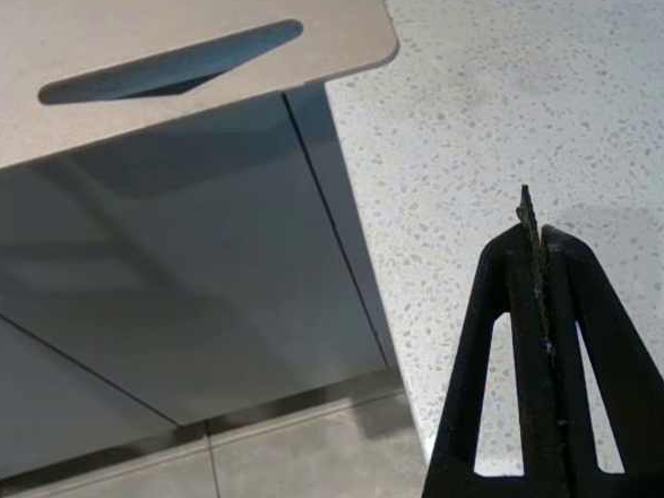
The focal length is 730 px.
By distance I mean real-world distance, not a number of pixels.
### What is the Euclidean distance between point 658,202 and point 266,249?
37.2 cm

### What's the range from the camera to point 266,249?
65.3 cm

### Camera-to-point 204,388 range?
91.5 cm

### Which sits further from the lens, point 8,489 or point 658,202?
point 8,489

### Distance of point 408,465 from the lens?
117.8 cm

### Next: point 230,466 or point 103,351, which is closer to the camera?
point 103,351

### Measure point 8,489 to point 230,466, straight line.
36.2 cm

